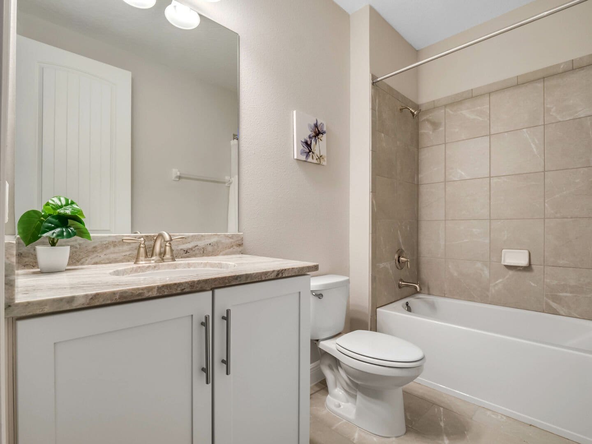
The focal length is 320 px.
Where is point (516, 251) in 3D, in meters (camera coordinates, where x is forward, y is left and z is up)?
(2.26, -1.57, -0.21)

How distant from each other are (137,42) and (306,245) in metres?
1.33

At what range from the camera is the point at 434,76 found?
8.97 feet

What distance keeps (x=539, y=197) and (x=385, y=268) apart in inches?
45.3

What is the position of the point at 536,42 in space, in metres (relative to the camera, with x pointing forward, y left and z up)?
(2.22, -1.68, 1.26)

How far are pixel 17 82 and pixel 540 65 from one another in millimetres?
2917

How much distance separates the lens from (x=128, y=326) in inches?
30.2

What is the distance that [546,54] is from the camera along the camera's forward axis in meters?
2.18

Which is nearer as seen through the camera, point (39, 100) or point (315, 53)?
point (39, 100)

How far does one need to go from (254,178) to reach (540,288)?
2.07 meters

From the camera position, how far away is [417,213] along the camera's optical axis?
110 inches

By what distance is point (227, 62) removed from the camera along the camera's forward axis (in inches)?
62.9

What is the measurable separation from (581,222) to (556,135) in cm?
60

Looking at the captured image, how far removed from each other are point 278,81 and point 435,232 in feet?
5.85

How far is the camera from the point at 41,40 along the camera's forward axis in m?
1.09

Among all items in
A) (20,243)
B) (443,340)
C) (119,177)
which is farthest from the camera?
(443,340)

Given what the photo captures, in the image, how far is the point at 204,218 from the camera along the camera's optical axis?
151 cm

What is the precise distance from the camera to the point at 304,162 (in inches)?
78.0

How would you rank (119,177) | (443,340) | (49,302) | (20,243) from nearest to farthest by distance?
1. (49,302)
2. (20,243)
3. (119,177)
4. (443,340)

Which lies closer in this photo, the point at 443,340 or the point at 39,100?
the point at 39,100

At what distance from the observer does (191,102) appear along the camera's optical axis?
1.50m

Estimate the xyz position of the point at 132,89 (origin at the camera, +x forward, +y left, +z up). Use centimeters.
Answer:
(129, 66, 54)
